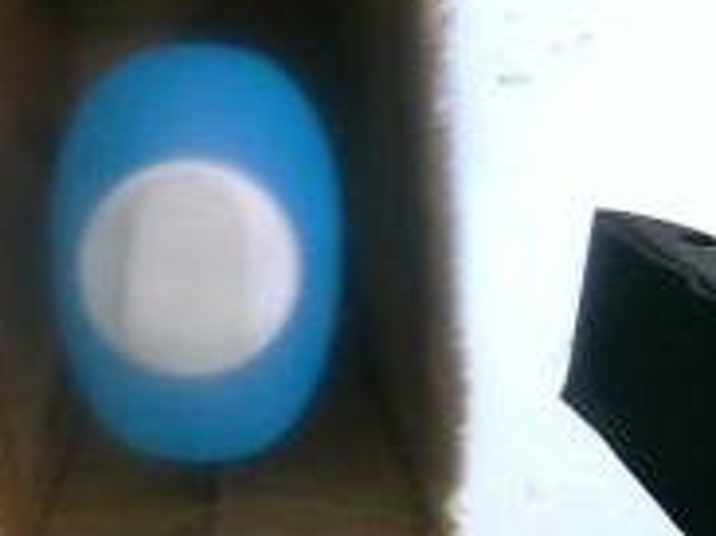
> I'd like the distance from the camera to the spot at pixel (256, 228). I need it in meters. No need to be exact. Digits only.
0.17
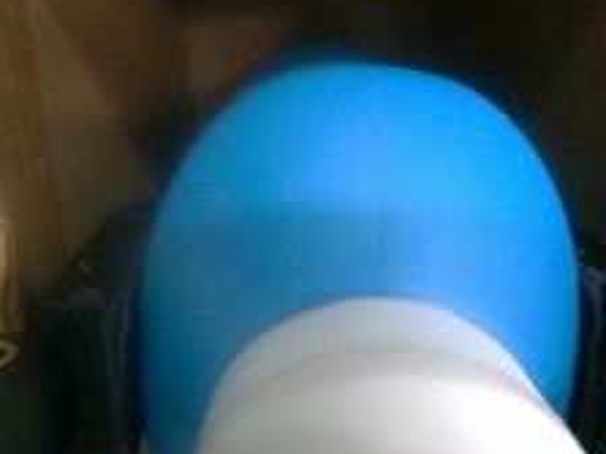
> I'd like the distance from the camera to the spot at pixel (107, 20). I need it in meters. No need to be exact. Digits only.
0.12
